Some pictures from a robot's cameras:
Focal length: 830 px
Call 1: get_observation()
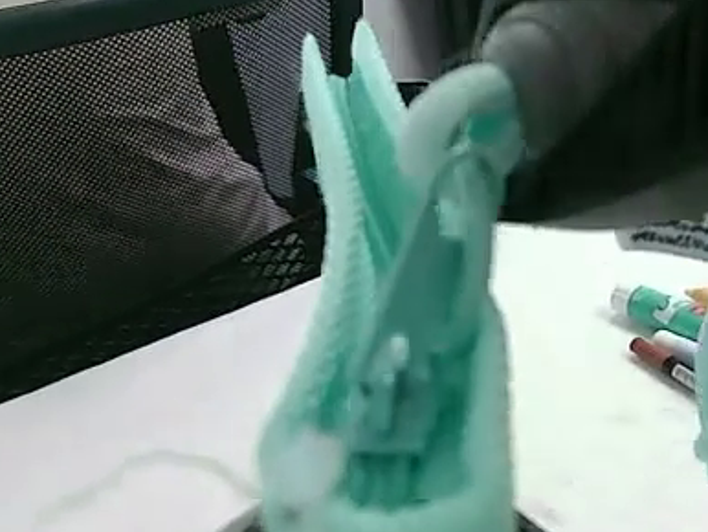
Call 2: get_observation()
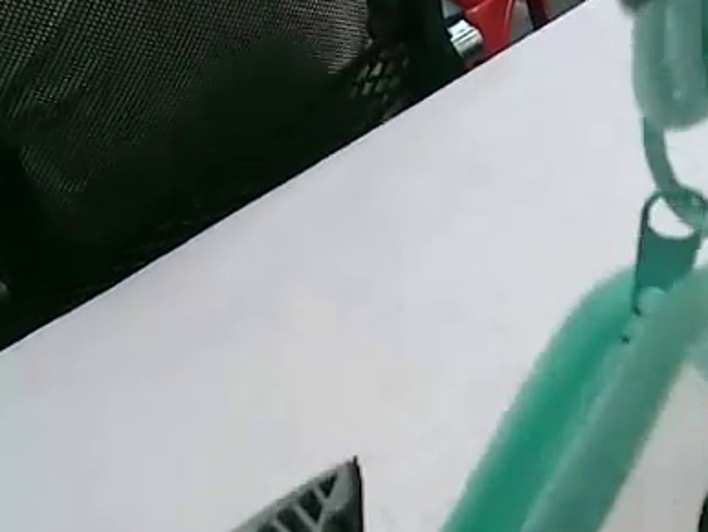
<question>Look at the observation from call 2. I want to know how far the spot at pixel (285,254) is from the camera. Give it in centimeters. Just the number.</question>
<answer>43.4</answer>
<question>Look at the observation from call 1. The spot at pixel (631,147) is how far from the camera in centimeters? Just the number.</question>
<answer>9.0</answer>
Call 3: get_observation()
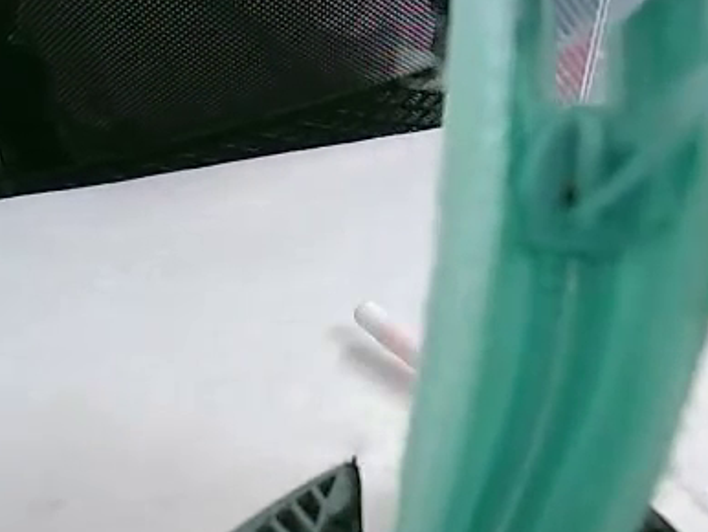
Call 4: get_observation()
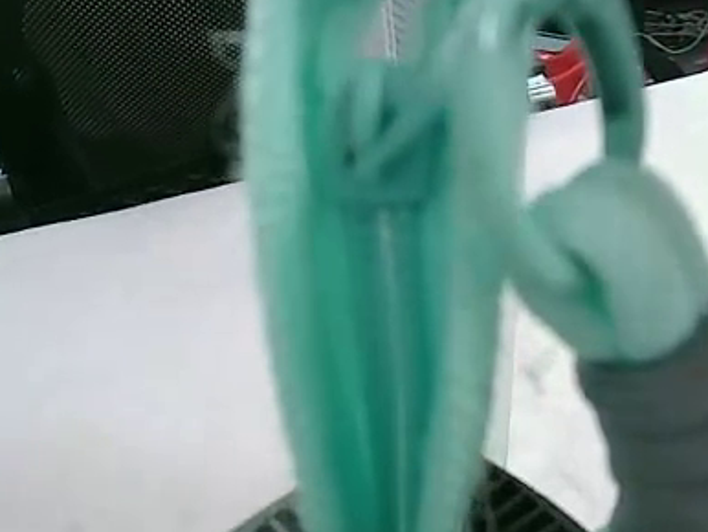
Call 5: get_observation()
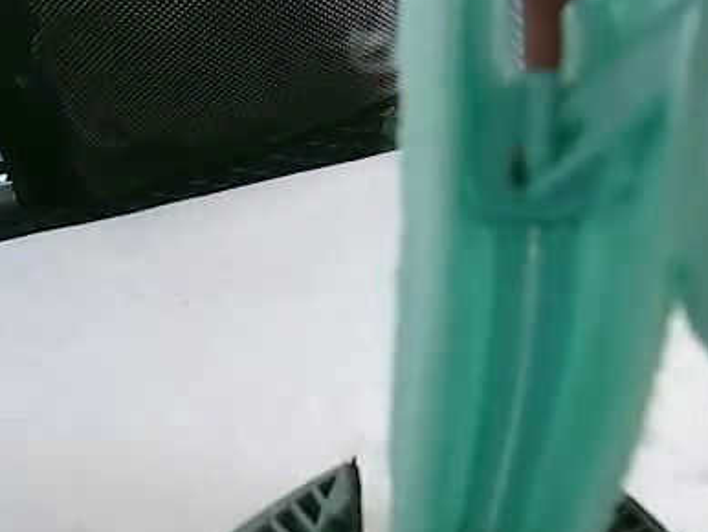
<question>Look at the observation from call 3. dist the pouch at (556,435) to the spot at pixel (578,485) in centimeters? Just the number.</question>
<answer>0.6</answer>
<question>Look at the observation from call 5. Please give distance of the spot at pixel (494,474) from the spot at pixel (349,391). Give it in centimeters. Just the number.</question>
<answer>22.9</answer>
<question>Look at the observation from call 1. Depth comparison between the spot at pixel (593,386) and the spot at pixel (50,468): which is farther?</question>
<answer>spot at pixel (50,468)</answer>
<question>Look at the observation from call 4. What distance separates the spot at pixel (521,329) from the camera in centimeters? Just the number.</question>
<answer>33.8</answer>
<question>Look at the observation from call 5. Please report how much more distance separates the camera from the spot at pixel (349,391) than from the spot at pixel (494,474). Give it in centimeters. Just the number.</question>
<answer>22.7</answer>
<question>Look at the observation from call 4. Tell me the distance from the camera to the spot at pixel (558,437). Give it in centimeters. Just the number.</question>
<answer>29.0</answer>
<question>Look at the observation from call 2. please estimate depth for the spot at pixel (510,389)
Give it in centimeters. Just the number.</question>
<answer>31.9</answer>
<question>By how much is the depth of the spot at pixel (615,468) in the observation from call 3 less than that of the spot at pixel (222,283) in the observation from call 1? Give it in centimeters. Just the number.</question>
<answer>65.3</answer>
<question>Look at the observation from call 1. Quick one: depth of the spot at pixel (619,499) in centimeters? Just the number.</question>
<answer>33.6</answer>
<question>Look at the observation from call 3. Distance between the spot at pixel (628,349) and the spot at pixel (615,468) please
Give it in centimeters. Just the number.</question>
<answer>1.3</answer>
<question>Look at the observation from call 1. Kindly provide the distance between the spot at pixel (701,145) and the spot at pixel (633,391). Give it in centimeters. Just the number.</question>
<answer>33.5</answer>
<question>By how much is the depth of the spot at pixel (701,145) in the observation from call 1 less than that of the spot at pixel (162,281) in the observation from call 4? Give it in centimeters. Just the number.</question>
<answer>31.4</answer>
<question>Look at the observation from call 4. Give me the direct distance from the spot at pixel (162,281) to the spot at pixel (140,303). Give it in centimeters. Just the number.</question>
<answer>1.6</answer>
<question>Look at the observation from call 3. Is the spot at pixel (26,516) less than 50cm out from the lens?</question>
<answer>yes</answer>
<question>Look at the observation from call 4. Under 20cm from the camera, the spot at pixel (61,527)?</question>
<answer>no</answer>
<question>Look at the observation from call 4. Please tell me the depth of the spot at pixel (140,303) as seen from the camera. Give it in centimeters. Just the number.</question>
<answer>38.5</answer>
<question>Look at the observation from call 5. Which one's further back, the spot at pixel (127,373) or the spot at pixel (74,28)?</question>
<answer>spot at pixel (74,28)</answer>
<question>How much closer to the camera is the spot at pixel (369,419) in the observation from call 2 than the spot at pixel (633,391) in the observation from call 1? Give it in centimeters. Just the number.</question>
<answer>5.2</answer>
